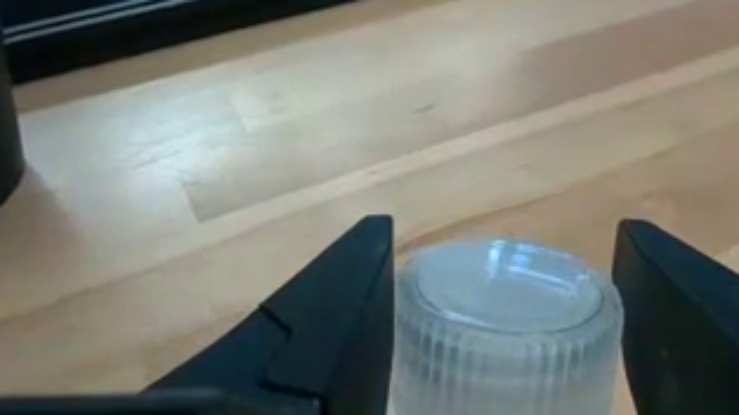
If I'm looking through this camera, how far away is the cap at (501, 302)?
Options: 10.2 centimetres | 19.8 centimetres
10.2 centimetres

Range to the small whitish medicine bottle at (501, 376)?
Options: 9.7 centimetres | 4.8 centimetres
9.7 centimetres

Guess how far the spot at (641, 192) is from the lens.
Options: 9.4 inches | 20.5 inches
9.4 inches

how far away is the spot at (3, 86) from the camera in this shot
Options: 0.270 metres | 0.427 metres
0.270 metres

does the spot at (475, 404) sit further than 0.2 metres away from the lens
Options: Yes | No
No

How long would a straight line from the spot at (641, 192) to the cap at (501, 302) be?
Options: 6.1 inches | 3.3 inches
6.1 inches

